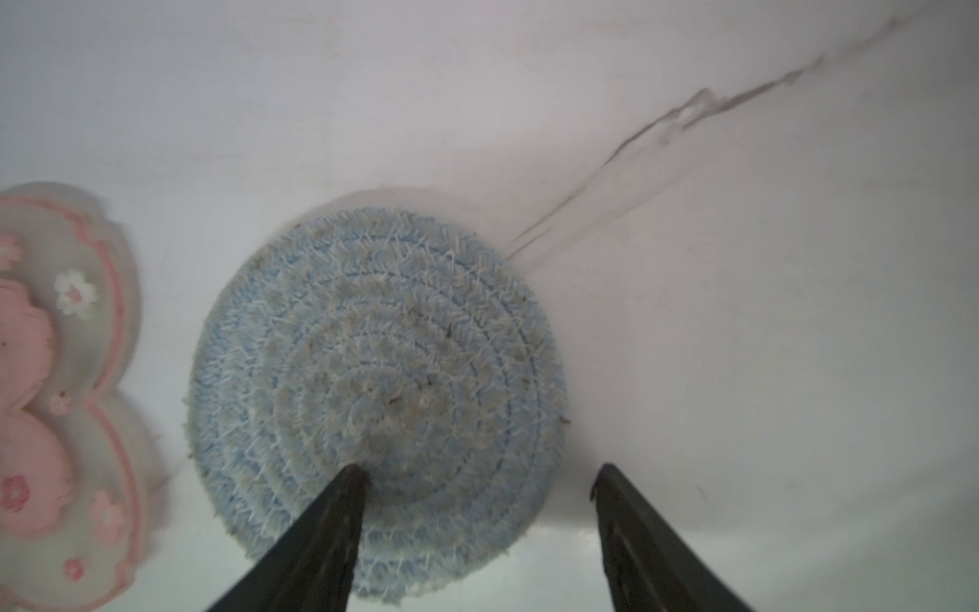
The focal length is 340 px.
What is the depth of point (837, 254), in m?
0.090
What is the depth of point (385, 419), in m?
0.093
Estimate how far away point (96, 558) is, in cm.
10.5
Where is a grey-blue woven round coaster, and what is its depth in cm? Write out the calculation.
Location: (379, 353)
Opposite edges: (200, 339), (559, 463)
Size in pixels = sqrt((559 - 200)**2 + (463 - 339)**2) = 380 px
Real size ~ 10.5 cm
Distance from the camera = focal length * real size / size in pixels = 340 * 10.5 / 380 = 9.4 cm
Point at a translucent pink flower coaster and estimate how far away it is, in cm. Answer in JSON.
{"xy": [73, 506], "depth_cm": 10.4}
